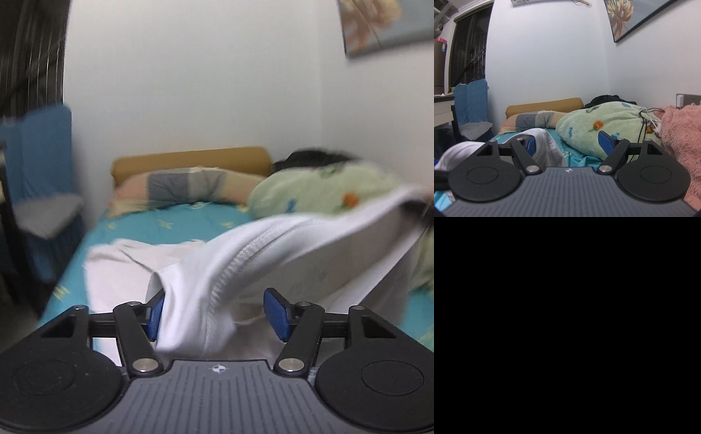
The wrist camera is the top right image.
**Question:** Camera distance of the green patterned blanket at pixel (601, 120), in centimetres?
**Answer:** Roughly 50.0 centimetres.

**Question:** From where this photo was taken, how far away is point (531, 54), in centimetres?
**Answer:** Roughly 136.6 centimetres.

**Question:** Measure how far the green patterned blanket at pixel (601, 120) and point (589, 64) are from each other. Report lengths in centimetres.
**Answer:** Roughly 109.9 centimetres.

**Question:** closest to cam between point (567, 40) and point (597, 130)?
**Answer:** Point (597, 130).

**Question:** What is the true 3D distance from point (531, 54) to point (560, 176), in centimetres?
**Answer:** Roughly 152.1 centimetres.

